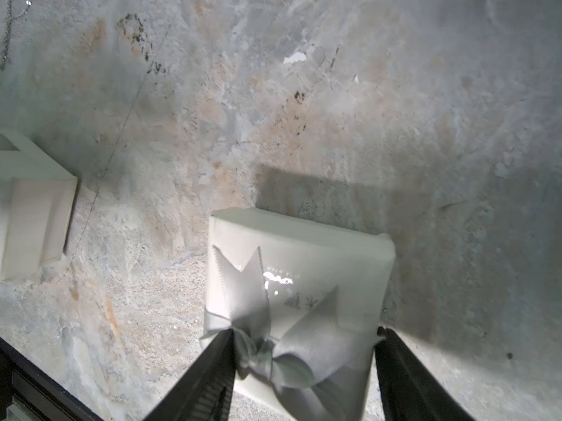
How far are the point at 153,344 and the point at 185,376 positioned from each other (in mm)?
126

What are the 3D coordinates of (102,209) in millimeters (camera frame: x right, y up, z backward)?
(-126, 1, -180)

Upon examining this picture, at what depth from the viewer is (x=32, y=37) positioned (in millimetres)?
184

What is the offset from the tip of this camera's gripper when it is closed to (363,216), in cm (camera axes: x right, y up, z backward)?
(3.1, 4.7, -1.5)

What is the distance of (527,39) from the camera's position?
80 mm

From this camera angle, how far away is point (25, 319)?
0.236 metres

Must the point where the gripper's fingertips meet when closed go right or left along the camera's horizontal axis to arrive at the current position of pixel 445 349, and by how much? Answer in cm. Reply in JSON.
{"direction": "right", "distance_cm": 6.7}

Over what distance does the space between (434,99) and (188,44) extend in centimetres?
13.0

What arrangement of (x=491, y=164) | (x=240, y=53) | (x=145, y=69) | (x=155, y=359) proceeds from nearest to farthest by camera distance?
(x=491, y=164) → (x=240, y=53) → (x=145, y=69) → (x=155, y=359)

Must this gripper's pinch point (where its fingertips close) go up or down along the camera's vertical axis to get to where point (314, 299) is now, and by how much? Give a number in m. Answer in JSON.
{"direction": "up", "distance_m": 0.020}

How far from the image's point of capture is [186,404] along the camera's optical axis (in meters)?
0.067

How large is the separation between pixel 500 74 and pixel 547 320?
0.311 ft

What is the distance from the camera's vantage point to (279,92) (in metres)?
0.119

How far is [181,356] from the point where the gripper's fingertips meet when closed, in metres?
0.114

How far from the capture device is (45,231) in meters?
0.179

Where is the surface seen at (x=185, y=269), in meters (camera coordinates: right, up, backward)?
(-0.060, -0.035, -0.157)

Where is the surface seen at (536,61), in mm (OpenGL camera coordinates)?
(96, 52, -80)

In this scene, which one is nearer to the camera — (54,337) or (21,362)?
(54,337)

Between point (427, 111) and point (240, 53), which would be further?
point (240, 53)

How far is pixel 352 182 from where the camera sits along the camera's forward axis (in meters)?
0.111

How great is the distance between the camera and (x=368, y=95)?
0.103 meters

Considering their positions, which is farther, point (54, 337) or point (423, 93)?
point (54, 337)

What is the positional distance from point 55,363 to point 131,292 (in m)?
0.126

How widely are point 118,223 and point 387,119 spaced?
0.182 meters

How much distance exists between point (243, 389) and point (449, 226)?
0.106m

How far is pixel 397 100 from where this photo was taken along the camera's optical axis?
0.099 metres

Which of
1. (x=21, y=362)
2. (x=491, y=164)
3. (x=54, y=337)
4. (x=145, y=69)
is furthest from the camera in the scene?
(x=21, y=362)
